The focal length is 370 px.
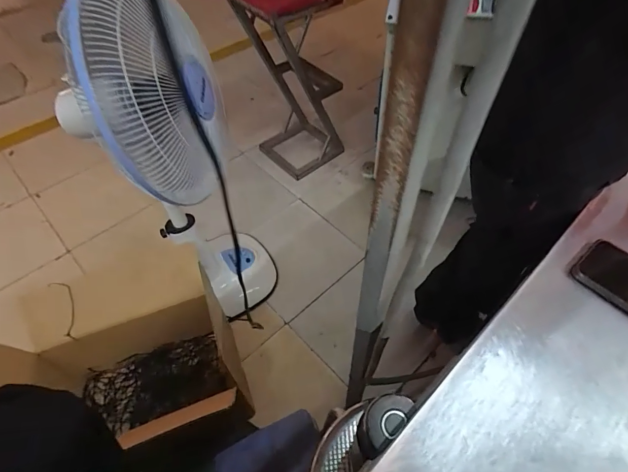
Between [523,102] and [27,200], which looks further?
[27,200]

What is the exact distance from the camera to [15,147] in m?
1.812

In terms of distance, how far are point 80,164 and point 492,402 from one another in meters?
1.954

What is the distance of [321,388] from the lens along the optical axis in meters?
1.151

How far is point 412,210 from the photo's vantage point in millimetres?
324

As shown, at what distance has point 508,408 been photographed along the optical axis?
0.353 metres

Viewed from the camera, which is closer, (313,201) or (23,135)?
(313,201)

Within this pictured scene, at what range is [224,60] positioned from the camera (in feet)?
7.145

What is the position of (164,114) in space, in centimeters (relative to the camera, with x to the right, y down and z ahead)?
(-25.8, -21.2, 66.9)

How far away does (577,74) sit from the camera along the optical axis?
398 mm

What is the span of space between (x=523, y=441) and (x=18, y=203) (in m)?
2.006

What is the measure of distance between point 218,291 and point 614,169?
1.124 metres

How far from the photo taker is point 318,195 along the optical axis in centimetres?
167.9

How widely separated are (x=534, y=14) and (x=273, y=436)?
86.2 centimetres

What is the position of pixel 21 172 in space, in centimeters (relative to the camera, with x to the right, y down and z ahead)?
(-130.7, -28.2, 177.0)

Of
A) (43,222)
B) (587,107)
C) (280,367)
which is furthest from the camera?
(43,222)

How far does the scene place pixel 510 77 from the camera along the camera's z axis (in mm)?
403

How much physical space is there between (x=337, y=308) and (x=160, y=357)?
56.9cm

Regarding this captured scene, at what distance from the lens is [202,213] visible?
1322 mm

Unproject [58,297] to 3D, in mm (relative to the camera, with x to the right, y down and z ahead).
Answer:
(-830, 204, 1274)

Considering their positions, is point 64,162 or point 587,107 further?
point 64,162

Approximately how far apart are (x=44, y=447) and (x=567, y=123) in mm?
715

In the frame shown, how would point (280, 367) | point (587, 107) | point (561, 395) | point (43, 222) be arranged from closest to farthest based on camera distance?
point (561, 395) → point (587, 107) → point (280, 367) → point (43, 222)
